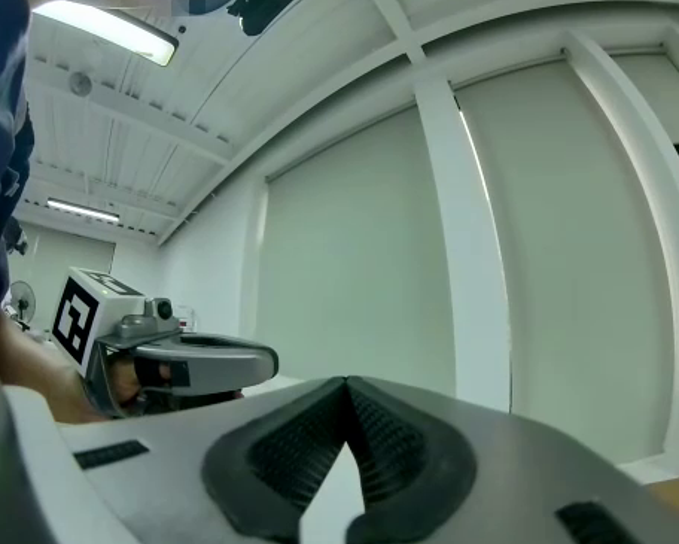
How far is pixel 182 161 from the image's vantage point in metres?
1.934

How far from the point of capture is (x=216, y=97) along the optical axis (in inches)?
51.12

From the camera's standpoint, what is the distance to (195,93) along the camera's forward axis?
122.6cm

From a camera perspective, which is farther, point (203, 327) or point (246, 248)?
point (203, 327)

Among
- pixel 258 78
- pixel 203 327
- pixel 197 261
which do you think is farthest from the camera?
pixel 197 261

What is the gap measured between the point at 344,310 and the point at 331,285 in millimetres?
173

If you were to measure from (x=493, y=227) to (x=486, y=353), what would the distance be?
0.476 metres

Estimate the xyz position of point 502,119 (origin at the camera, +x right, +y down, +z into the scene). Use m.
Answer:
(0.805, -0.751, 0.815)

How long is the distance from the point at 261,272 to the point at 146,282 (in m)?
3.476

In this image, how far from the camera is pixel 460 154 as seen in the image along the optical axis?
0.842 metres

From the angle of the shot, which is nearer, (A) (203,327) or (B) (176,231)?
(A) (203,327)

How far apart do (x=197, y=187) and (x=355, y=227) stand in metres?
2.254

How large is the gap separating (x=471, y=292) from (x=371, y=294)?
0.497 metres

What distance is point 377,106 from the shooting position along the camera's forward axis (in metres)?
1.181

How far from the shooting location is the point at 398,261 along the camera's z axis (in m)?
1.071

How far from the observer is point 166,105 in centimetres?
126.8

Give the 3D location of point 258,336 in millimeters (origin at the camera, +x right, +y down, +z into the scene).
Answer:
(-623, 493, 1660)

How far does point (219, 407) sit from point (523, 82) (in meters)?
1.588

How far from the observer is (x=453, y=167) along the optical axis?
85.9cm

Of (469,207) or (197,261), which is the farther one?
(197,261)

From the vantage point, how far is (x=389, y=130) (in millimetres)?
1203

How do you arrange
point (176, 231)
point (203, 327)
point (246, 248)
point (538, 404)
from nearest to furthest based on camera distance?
1. point (538, 404)
2. point (246, 248)
3. point (203, 327)
4. point (176, 231)

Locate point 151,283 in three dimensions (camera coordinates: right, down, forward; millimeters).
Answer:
(-3529, 261, 3563)
